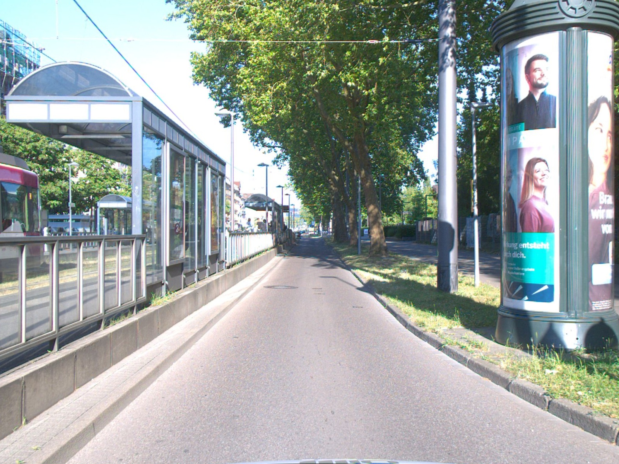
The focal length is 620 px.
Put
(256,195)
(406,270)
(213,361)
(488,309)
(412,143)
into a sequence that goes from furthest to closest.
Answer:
(412,143) → (256,195) → (406,270) → (488,309) → (213,361)

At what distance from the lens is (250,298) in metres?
15.0

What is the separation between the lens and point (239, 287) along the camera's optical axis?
16309mm

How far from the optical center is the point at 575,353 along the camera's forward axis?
7.24 m

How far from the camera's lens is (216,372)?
7.01m

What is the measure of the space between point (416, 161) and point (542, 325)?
5121 cm

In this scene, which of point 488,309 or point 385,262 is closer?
point 488,309

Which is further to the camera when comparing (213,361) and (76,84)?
(76,84)

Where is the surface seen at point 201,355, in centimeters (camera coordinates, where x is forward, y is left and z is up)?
(789, 136, -148)

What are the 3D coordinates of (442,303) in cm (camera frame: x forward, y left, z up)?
(1321, -282, -144)

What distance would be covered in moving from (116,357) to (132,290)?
1.28 metres

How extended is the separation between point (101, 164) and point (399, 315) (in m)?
62.6

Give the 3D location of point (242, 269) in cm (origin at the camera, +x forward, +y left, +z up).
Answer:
(1857, 199, -107)

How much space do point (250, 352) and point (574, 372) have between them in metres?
3.92

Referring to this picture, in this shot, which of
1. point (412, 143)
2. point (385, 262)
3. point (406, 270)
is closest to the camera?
point (406, 270)

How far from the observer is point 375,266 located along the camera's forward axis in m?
26.6

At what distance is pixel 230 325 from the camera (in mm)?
10398

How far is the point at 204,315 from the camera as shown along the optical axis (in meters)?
10.6

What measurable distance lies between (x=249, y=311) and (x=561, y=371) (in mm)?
6993

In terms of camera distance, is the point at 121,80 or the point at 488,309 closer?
the point at 121,80

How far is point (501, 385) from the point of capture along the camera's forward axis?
650cm

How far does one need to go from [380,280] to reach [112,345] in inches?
532

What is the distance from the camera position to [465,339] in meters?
8.58
